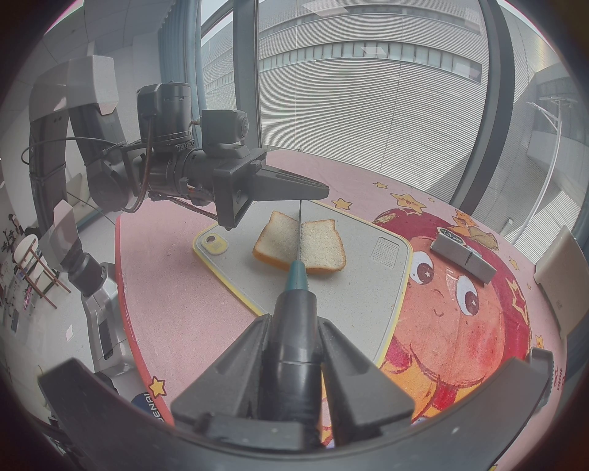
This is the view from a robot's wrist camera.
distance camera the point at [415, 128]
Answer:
532 millimetres
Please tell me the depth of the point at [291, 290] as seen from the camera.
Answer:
73 millimetres
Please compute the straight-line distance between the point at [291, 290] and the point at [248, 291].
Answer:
93 millimetres
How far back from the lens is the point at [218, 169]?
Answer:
102 millimetres
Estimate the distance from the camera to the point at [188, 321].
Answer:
125 millimetres
